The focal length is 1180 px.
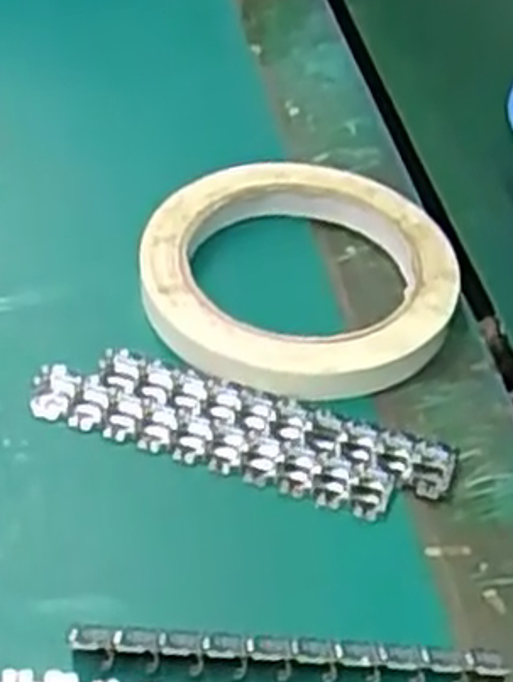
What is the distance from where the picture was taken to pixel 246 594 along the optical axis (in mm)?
311

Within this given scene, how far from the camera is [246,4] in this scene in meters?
0.556

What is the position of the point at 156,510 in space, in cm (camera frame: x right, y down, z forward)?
(-2.8, 4.8, 33.1)

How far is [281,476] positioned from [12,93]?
402 mm

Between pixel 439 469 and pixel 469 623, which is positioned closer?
pixel 469 623

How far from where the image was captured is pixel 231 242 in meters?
0.435

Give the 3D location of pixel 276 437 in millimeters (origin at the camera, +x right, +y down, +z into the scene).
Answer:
(6, 29, 349)

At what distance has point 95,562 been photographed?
1.034ft

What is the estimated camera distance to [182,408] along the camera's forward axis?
0.354 m

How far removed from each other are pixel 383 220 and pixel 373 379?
0.259ft

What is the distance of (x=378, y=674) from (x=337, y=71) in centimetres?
29.9

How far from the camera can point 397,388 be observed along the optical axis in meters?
0.371

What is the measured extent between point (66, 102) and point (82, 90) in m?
0.017

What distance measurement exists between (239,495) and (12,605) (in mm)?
71

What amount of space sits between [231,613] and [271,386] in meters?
0.079

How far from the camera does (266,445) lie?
34.6 cm

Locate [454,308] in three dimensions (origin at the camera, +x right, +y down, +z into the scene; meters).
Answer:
(0.065, -0.010, 0.388)

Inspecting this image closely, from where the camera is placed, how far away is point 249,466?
34.2 centimetres

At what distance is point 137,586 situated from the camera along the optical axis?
0.311 meters

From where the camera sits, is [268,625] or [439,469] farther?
[439,469]
